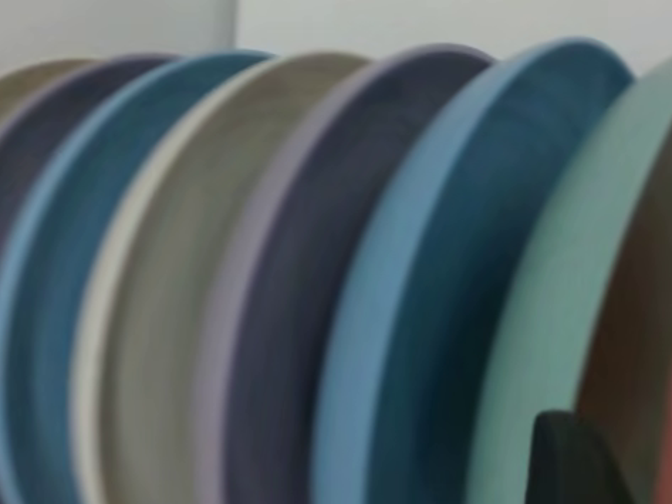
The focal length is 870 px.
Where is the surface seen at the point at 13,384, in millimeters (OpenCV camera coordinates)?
(-87, 36, 237)

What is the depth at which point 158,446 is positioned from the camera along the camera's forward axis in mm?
235

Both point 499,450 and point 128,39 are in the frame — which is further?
point 128,39

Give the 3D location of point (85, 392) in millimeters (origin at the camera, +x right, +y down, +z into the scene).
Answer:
(-62, 35, 216)

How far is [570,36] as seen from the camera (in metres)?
0.35

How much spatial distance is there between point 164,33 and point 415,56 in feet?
0.68

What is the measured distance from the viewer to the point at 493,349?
0.559 feet

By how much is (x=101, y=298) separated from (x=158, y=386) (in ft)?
0.10

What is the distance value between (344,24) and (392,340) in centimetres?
26.6

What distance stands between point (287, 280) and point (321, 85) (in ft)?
0.29

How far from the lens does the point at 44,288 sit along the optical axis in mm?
243

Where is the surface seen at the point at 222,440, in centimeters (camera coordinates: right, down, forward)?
(-2.5, 4.2, 19.1)

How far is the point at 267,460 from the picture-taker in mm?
201

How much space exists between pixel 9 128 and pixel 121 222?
7.0 centimetres

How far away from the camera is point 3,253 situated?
266 mm

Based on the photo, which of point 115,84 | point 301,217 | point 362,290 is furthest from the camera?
point 115,84

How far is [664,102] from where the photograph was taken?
0.17 m

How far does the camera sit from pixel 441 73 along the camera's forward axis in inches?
9.42

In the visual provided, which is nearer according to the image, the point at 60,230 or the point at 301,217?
the point at 301,217

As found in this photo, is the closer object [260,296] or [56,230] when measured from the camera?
[260,296]

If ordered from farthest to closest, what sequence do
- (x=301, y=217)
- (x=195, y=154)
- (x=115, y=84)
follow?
(x=115, y=84)
(x=195, y=154)
(x=301, y=217)

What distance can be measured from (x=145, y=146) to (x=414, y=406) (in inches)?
4.93

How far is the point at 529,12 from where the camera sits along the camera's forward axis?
0.36m
